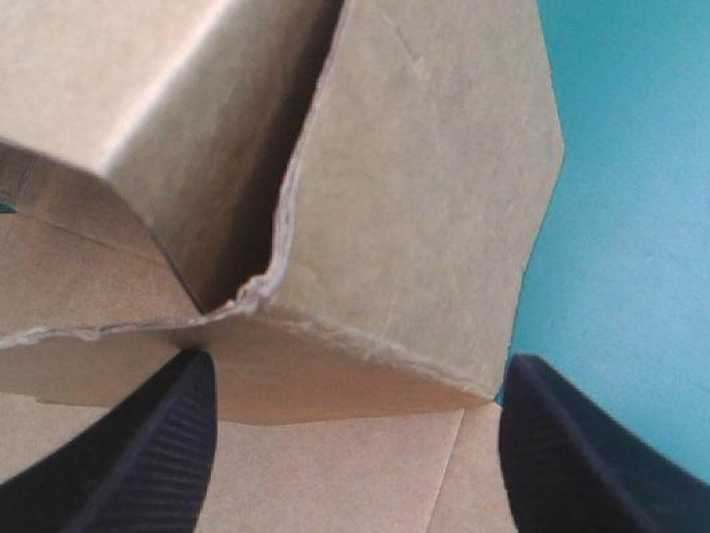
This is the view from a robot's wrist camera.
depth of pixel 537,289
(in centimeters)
25.7 centimeters.
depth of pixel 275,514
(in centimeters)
26.6 centimeters.
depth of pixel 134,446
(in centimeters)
8.6 centimeters.
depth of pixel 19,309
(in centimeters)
34.7 centimeters.
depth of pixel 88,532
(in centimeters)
6.9 centimeters.
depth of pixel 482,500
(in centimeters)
23.6 centimeters.
